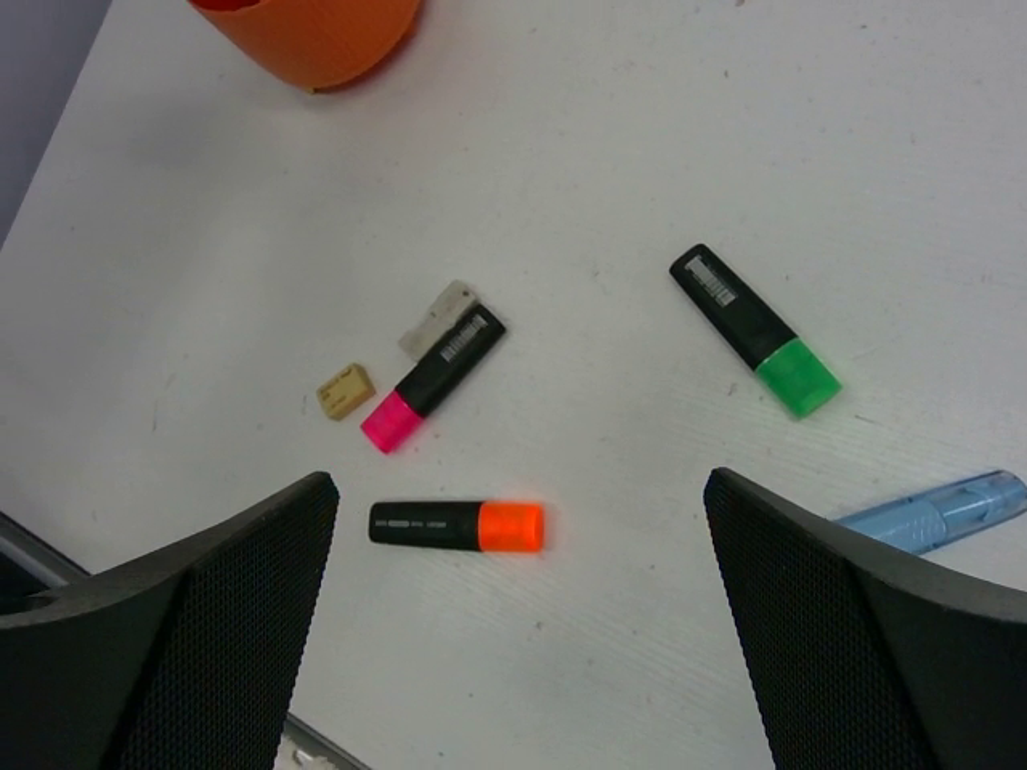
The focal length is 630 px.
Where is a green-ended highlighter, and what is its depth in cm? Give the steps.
Pixel: (755, 329)
Endpoints: (685, 254), (822, 405)
Apparent span = √((822 − 685)² + (405 − 254)²) = 204 px
Real span ≈ 10.5 cm
Depth = focal length × real span ÷ apparent span = 630 × 10.5 ÷ 204 = 32.4 cm
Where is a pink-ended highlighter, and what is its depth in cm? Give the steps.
Pixel: (458, 352)
Endpoints: (372, 443), (491, 315)
Apparent span = √((491 − 372)² + (443 − 315)²) = 175 px
Real span ≈ 10.4 cm
Depth = focal length × real span ÷ apparent span = 630 × 10.4 ÷ 175 = 37.4 cm
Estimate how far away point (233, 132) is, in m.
0.491
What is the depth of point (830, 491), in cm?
30.1
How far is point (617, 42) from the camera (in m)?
0.390
